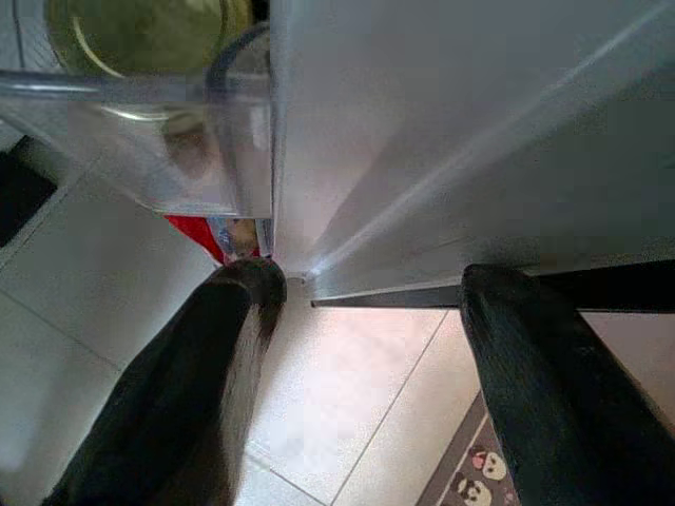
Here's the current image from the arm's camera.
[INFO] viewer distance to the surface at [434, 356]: 0.732 m
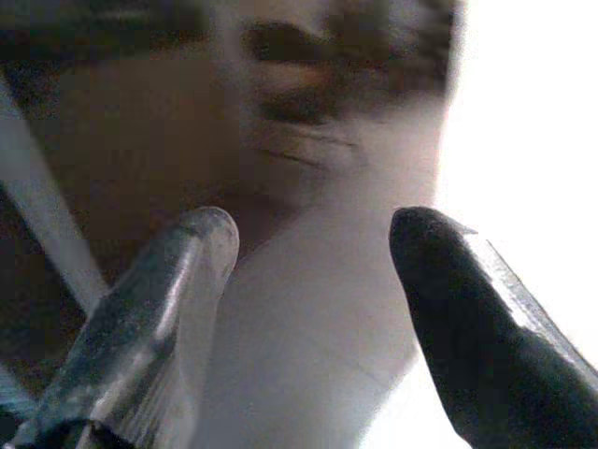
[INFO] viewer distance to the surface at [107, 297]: 0.064 m
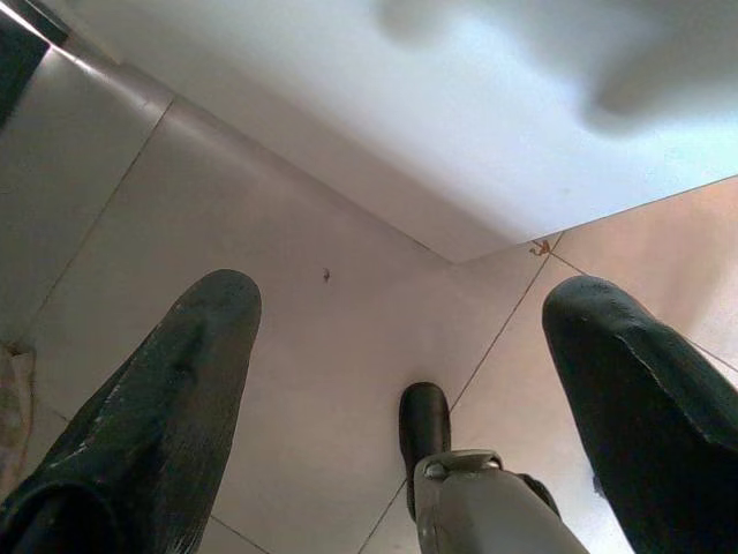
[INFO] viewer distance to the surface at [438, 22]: 0.150 m
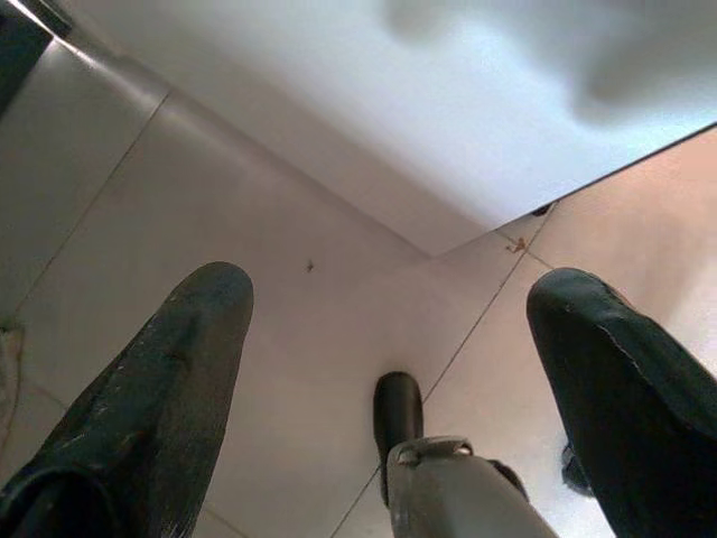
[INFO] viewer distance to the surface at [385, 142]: 0.320 m
